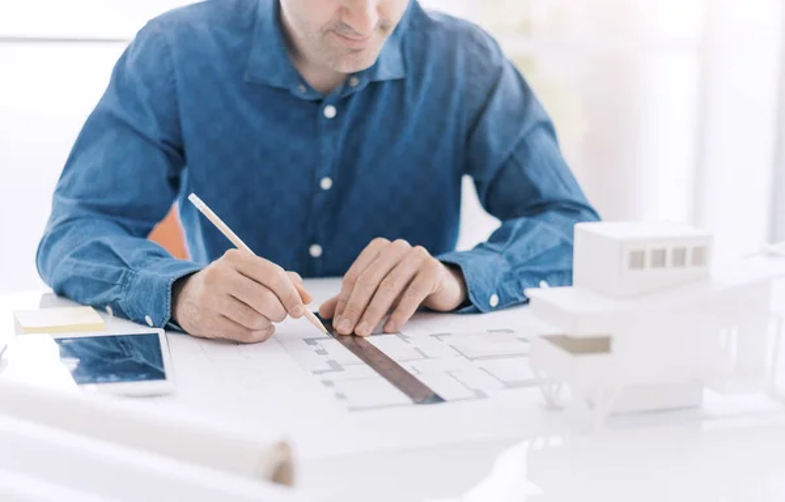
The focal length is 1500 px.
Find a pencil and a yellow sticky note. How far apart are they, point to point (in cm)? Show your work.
Pencil: at (241, 246), depth: about 138.1 cm
Yellow sticky note: at (58, 320), depth: about 140.2 cm
Gap across the image: about 18.7 cm
Depth gap = 140.2 - 138.1 = 2.1 cm
Distance = sqrt(gap across the image^2 + depth gap^2) = sqrt(18.7^2 + 2.1^2) = 18.8 cm
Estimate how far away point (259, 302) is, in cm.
132.1
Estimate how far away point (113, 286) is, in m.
1.45
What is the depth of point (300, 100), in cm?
167.7
